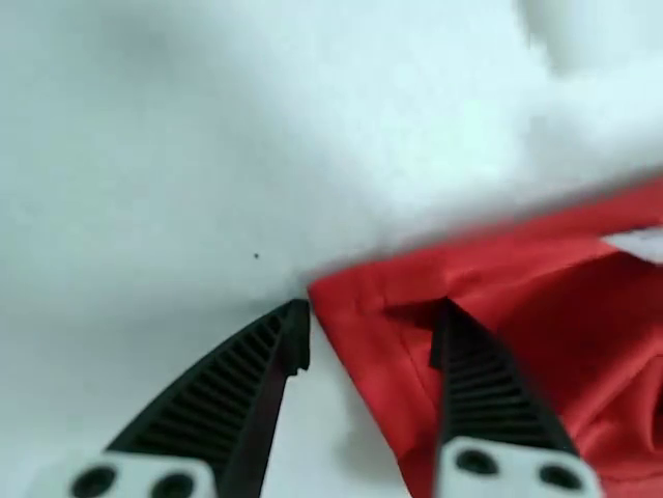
How far off is the spot at (x=381, y=50) from whoever took this picture? Measure in centimetres.

11.2 cm

How far off is the spot at (x=298, y=45) from whoever took this picture? Measure in centimetres.

11.0 cm

How far off is the spot at (x=403, y=117) from whoever took this picture? Measure in centimetres.

12.1 cm

How far off is the spot at (x=36, y=276) from whoever took this picture? Measure in centimetres.

13.1 cm

How far off is the spot at (x=633, y=416) from whoever took this picture? Measure in centimetres.

14.1 cm

How far off is the spot at (x=251, y=183) from whoever took this picture? Measure in centimetres.

12.5 cm

